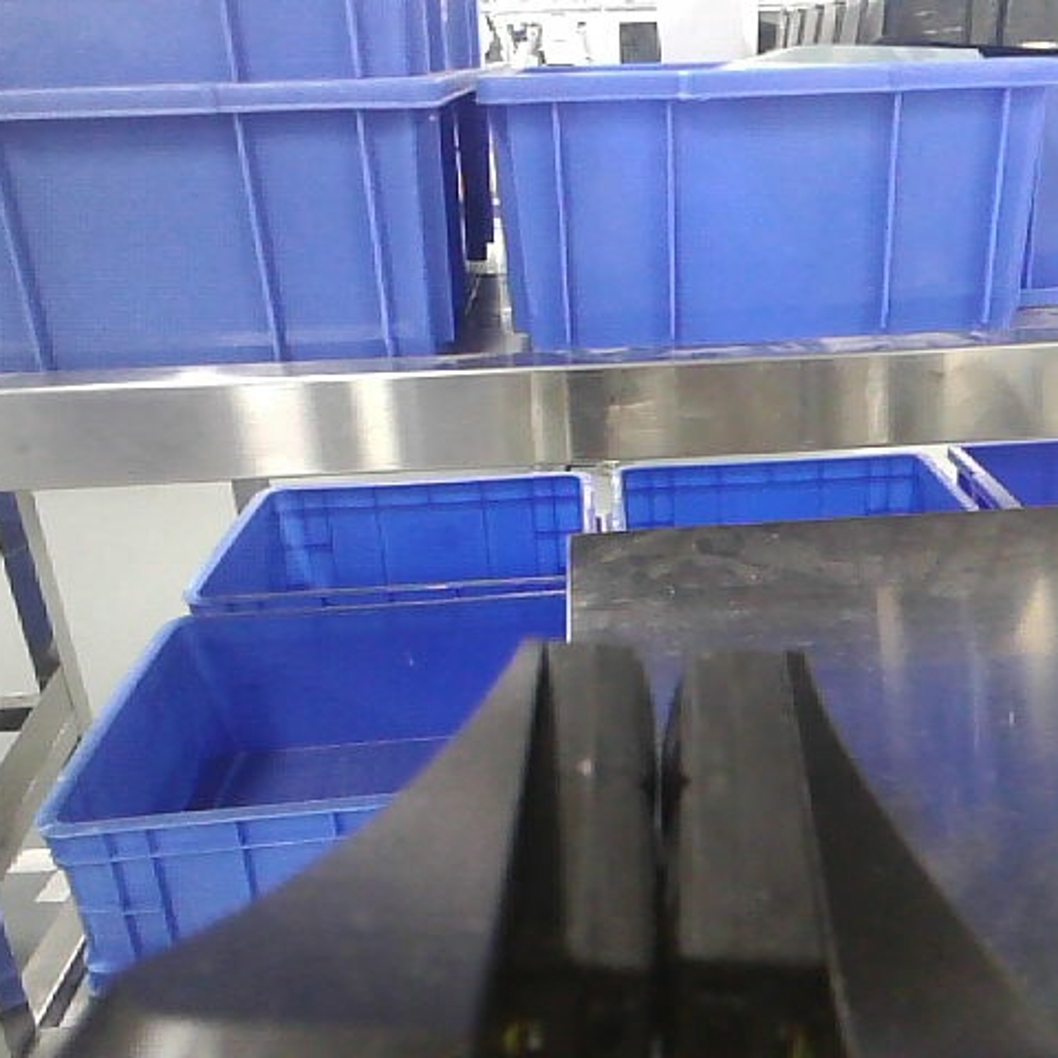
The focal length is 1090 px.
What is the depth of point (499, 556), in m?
1.445
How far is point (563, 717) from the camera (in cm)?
10.4
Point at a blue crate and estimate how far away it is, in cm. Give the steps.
Position in the image: (688, 203)
Endpoints: (503, 211), (1030, 191)
Apparent size = sqrt((1030 - 503)^2 + (211 - 191)^2) = 527 px
Actual size: about 32.0 cm
Distance = focal length * actual size / apparent size = 1090 * 32.0 / 527 = 66.2 cm
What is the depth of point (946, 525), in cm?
64.3
